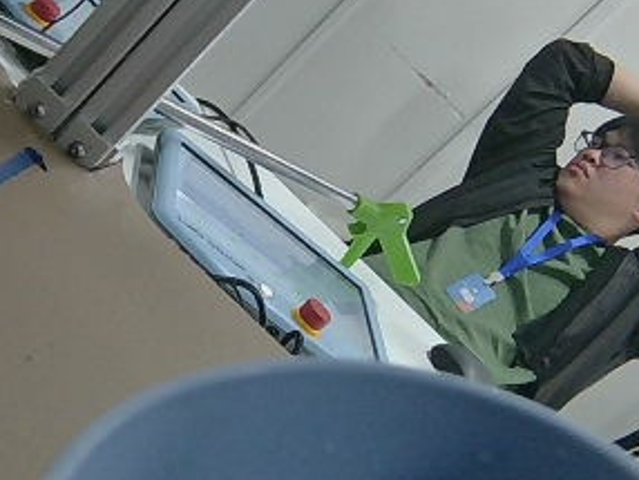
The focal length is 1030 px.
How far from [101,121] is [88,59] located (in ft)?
0.121

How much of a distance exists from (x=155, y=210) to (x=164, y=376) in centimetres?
38.0

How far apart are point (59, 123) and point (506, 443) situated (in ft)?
1.579

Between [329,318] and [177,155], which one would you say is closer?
[329,318]

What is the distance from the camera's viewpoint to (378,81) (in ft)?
8.345

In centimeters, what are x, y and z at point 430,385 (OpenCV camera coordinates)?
(1.6, 2.1, 15.4)

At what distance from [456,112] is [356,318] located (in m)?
1.568

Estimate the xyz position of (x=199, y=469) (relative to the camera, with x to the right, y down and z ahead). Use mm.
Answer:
(-17, 34, 151)

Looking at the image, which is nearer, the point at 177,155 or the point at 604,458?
the point at 604,458

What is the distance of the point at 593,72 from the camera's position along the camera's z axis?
6.359 ft

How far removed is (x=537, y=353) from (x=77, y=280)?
1.329 meters

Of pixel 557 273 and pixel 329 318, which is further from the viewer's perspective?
pixel 557 273

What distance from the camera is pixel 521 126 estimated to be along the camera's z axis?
1926 millimetres

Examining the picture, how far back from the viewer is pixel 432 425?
0.155m

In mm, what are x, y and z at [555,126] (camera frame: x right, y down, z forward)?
(426, -208, 1914)

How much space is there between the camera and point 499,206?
6.044 ft

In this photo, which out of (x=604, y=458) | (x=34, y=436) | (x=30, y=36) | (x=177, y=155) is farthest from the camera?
(x=177, y=155)

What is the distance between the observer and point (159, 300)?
56.8 cm

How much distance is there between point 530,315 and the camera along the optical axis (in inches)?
69.37

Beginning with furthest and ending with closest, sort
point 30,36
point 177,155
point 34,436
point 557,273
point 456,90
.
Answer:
point 456,90 → point 557,273 → point 177,155 → point 30,36 → point 34,436

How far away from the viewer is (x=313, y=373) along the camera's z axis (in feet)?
0.500

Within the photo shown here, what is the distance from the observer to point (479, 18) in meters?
2.488

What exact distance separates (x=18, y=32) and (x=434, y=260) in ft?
3.336
